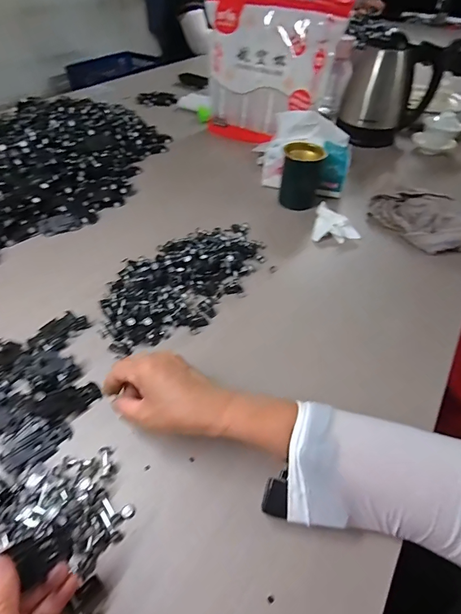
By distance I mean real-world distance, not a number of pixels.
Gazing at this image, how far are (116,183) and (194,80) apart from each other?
746 millimetres

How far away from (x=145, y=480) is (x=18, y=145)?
2.070 ft

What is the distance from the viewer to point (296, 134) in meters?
0.69

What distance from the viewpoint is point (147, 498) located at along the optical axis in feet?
1.06

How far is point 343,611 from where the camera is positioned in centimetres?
27.2

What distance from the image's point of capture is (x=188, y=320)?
465 mm

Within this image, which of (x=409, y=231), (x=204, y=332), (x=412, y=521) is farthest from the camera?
(x=409, y=231)

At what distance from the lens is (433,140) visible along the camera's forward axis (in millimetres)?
833

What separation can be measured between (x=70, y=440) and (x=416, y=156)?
3.018 ft

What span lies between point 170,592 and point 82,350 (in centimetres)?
26.9

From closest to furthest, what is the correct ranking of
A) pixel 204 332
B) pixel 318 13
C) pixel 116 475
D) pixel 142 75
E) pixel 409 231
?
pixel 116 475 → pixel 204 332 → pixel 409 231 → pixel 318 13 → pixel 142 75

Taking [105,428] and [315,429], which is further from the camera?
[105,428]

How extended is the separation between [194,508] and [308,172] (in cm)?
56.8

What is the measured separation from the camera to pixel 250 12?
2.387ft

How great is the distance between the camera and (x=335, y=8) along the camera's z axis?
0.68m

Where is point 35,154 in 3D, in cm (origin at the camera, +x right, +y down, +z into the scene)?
(-35.3, -27.6, 63.7)

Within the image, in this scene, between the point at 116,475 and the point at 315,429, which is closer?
the point at 315,429

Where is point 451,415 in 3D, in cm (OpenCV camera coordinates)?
(48.6, 23.8, 77.5)

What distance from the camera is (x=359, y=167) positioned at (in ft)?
2.88

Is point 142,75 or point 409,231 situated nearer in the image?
point 409,231

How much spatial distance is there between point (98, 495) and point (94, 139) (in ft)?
2.25

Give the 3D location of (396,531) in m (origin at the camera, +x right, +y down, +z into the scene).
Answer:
(0.141, 0.191, 0.299)

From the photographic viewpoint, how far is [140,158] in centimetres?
80.1
